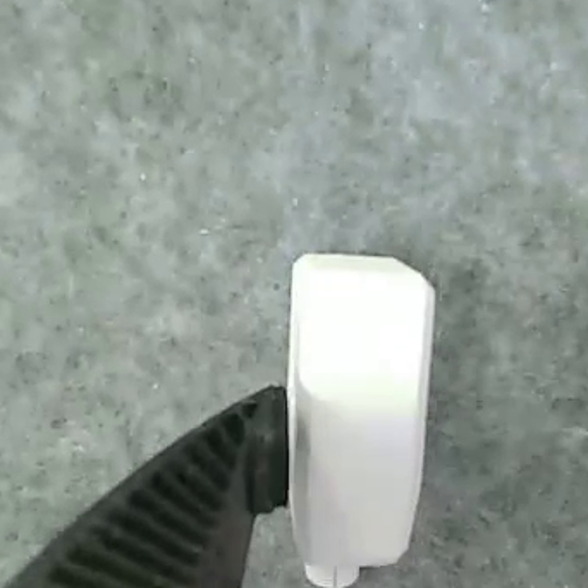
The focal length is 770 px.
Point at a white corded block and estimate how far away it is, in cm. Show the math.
Pixel: (360, 396)
Edge pixels: (288, 419), (425, 426)
Span in pixels = √((425 - 288)² + (426 - 419)²) = 137 px
True span ≈ 2.2 cm
Distance = focal length × true span / span in pixels = 770 × 2.2 / 137 = 12.4 cm
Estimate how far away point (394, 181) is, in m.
0.152
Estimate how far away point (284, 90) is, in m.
0.150
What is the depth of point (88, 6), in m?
0.146
